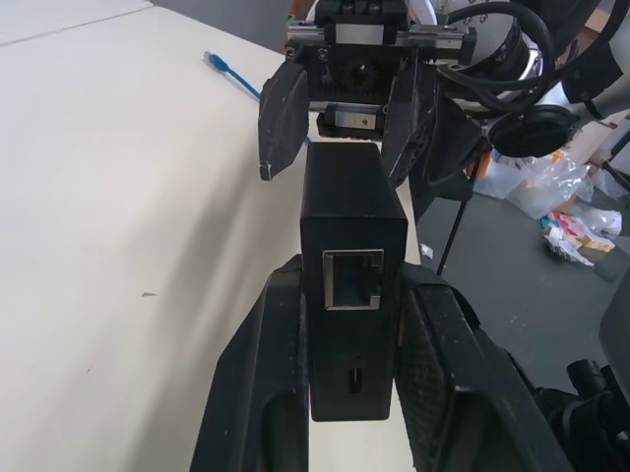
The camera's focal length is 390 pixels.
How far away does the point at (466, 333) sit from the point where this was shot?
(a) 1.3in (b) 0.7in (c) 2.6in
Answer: c
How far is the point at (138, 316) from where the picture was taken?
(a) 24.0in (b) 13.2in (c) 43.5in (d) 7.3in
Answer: d
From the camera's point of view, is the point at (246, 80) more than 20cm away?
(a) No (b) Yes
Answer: b
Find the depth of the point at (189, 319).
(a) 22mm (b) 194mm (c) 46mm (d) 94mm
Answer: b
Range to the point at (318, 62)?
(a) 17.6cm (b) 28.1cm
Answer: a
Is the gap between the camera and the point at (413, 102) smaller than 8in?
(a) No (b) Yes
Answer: b
